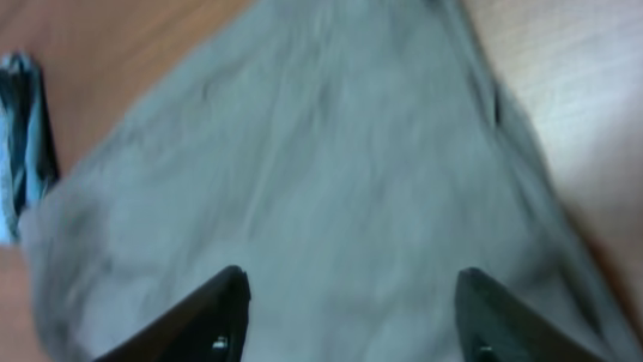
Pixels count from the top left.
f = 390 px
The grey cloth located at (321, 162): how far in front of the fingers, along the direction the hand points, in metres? about 0.156 m
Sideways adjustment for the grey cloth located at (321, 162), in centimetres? 2.0 cm left
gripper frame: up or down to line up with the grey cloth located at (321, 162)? down
